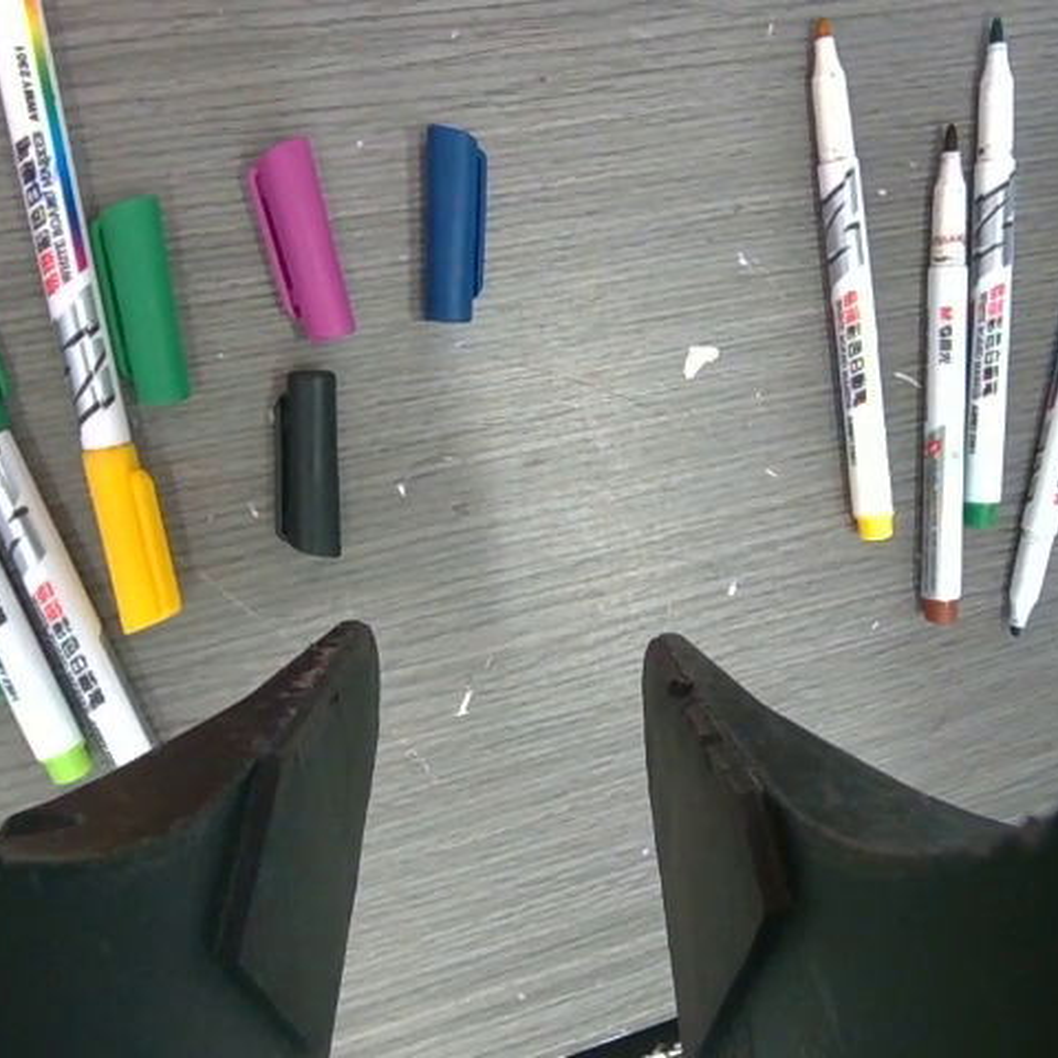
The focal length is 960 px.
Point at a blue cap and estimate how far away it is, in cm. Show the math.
Position in the image: (455, 155)
Endpoints: (456, 128), (456, 322)
Apparent size = 322 - 128 = 194 px
Actual size: about 4.1 cm
Depth = focal length * actual size / apparent size = 960 * 4.1 / 194 = 20.3 cm
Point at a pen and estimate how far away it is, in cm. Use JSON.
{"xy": [122, 490], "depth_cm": 19.9}
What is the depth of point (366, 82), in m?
0.21
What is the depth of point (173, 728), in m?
0.22
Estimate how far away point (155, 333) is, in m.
0.20
